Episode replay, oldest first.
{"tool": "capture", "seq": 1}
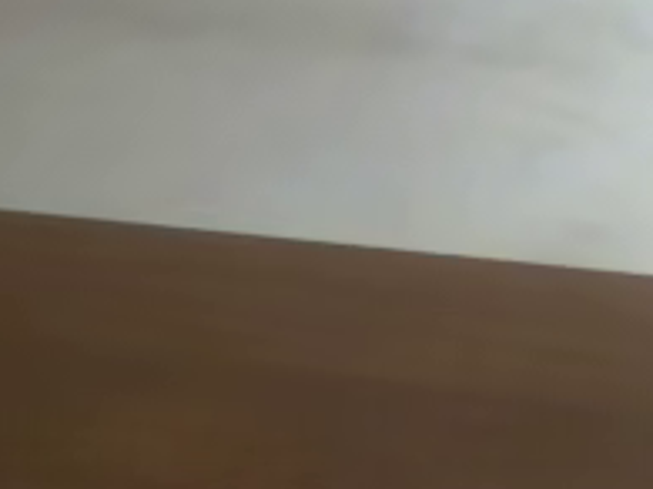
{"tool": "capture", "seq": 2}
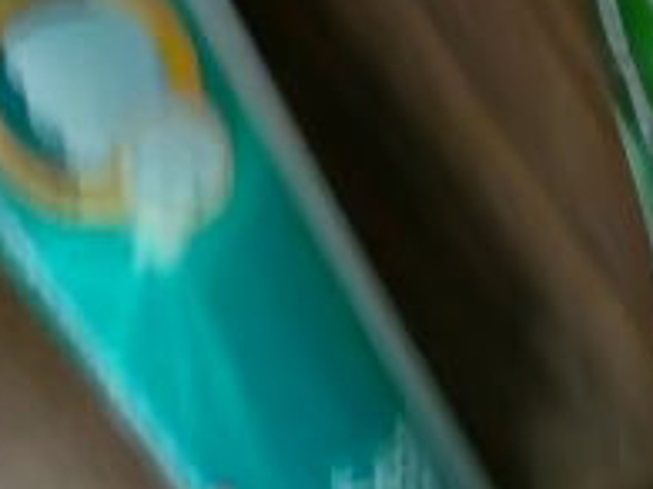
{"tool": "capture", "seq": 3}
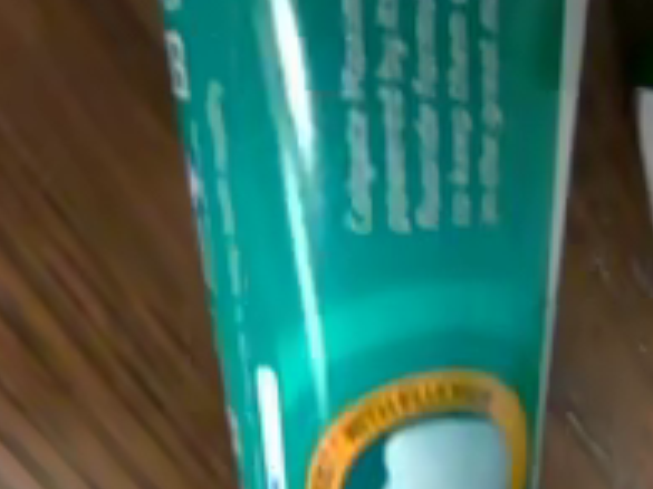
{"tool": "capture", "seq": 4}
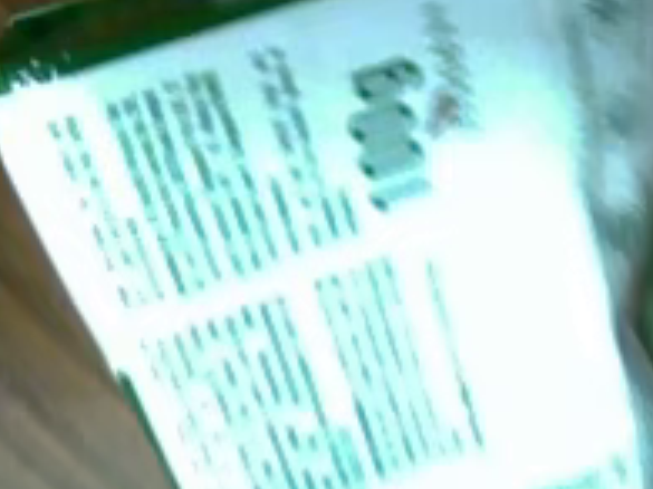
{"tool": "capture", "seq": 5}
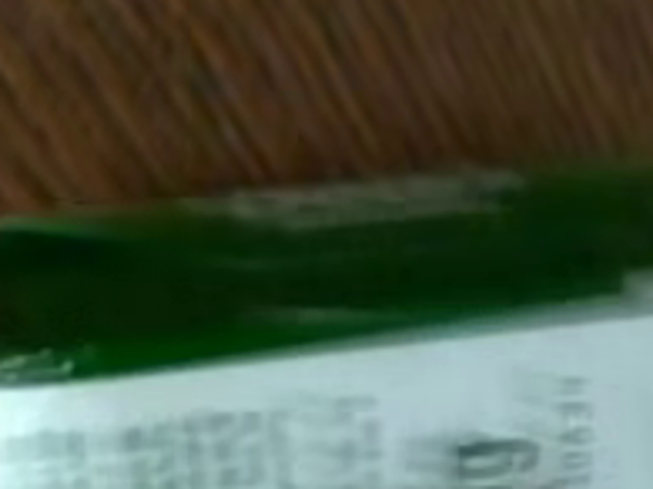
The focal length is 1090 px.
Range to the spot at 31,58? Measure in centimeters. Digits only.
8.2
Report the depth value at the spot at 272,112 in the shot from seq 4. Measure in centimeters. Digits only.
8.5
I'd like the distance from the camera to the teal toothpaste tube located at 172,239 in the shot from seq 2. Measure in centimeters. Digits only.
7.6
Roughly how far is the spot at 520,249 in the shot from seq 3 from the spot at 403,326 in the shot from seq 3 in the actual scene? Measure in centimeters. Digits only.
0.8
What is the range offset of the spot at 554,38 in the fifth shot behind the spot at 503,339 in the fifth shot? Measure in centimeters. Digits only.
3.0
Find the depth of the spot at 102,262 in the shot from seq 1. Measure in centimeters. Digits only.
63.8
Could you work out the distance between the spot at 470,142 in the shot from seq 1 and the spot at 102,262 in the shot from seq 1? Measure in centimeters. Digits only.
22.1
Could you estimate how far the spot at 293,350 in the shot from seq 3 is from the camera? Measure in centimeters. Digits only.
6.2
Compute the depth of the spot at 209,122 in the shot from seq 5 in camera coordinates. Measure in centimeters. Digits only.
8.6
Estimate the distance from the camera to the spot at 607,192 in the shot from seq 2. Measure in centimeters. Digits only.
10.2
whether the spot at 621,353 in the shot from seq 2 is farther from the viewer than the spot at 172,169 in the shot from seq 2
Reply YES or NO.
YES
